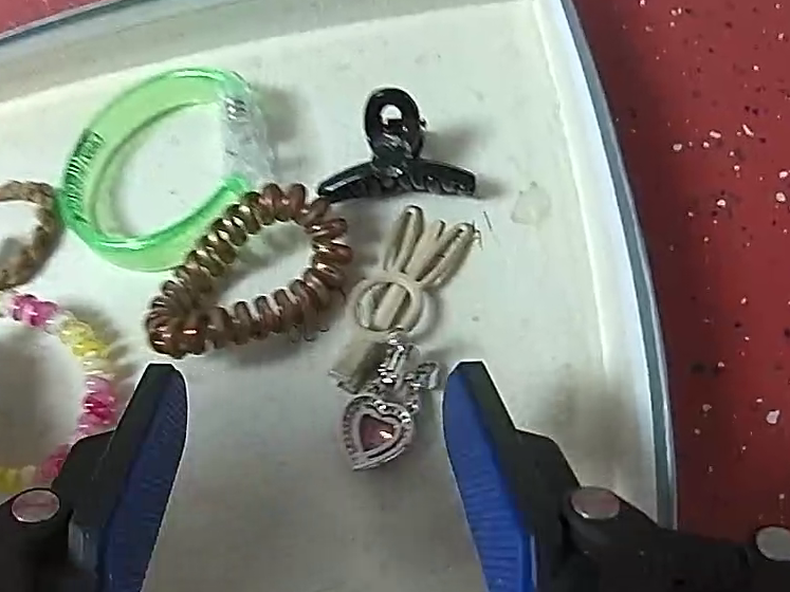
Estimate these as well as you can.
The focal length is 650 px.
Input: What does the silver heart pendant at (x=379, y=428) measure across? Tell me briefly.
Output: To grasp the silver heart pendant at (x=379, y=428), the gripper must open about 18 millimeters.
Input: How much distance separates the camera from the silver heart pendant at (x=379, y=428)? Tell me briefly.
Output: The silver heart pendant at (x=379, y=428) is at a depth of 153 millimeters.
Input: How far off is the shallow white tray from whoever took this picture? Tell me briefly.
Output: From the lens, the shallow white tray is about 143 millimeters away.
